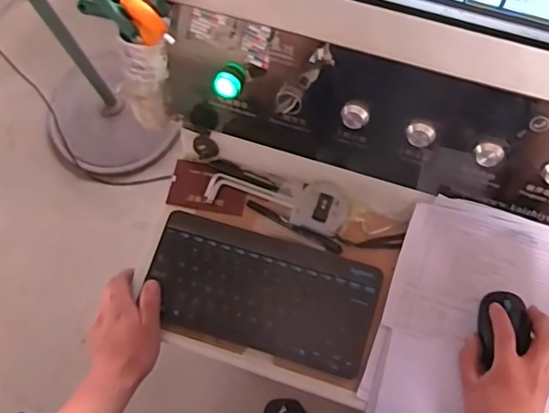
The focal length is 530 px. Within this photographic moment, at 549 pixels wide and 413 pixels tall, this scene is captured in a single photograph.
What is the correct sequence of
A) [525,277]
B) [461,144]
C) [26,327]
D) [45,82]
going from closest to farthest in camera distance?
[461,144] → [525,277] → [26,327] → [45,82]

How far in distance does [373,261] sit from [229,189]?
0.211 metres

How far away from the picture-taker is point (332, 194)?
650 millimetres

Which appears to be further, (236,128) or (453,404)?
(236,128)

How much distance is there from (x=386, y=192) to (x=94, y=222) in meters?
1.198

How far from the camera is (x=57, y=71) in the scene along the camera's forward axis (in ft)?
5.788

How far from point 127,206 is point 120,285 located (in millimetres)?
1024

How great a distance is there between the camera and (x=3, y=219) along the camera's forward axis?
1.732 m

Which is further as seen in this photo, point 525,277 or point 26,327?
point 26,327

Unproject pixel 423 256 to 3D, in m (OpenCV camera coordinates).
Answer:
(0.185, 0.061, 0.642)

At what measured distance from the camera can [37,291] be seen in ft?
5.322

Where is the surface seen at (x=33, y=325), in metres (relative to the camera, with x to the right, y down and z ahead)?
(-0.701, 0.347, 1.572)

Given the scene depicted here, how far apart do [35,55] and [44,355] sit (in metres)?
0.903

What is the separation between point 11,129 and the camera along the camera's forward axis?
1.832 meters

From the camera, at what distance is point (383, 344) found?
2.045 feet

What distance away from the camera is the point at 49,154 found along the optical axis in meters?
1.754

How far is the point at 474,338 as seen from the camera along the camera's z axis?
61.1 centimetres

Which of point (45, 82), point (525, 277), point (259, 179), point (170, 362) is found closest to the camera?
point (525, 277)

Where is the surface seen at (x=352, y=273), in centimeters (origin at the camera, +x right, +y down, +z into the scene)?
(9.7, 8.3, 64.5)

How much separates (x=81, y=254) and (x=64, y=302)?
151 mm

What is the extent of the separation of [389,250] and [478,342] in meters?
0.153

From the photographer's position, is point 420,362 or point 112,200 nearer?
point 420,362

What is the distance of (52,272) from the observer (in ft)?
5.370
